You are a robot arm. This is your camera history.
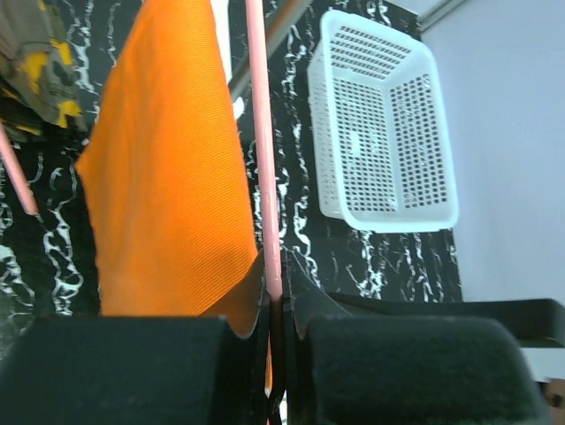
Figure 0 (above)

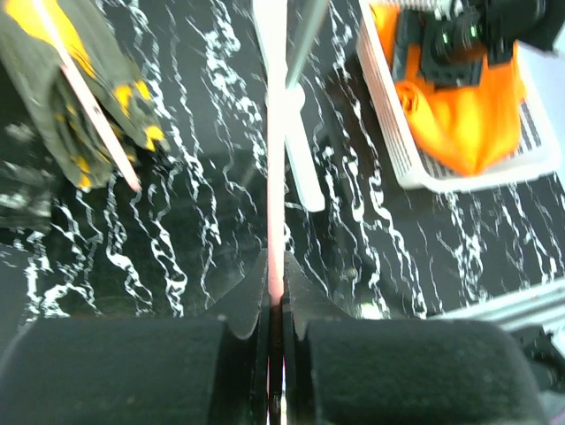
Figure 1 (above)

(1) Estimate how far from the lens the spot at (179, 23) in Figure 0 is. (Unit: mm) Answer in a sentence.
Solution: The spot at (179, 23) in Figure 0 lies at roughly 206mm from the camera.
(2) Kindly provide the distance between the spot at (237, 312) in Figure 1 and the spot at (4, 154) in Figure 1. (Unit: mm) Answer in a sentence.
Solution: As the crow flies, the spot at (237, 312) in Figure 1 to the spot at (4, 154) in Figure 1 is 391mm.
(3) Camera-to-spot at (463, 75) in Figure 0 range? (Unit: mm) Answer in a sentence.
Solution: In camera coordinates, the spot at (463, 75) in Figure 0 has a depth of 763mm.
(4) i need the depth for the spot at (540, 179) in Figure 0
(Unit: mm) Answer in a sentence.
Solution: The distance between the lens and the spot at (540, 179) in Figure 0 is 633mm.
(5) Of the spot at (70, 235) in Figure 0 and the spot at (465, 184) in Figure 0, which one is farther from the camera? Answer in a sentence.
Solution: Of the spot at (465, 184) in Figure 0 and the spot at (70, 235) in Figure 0, the one with the larger depth is the spot at (465, 184) in Figure 0.
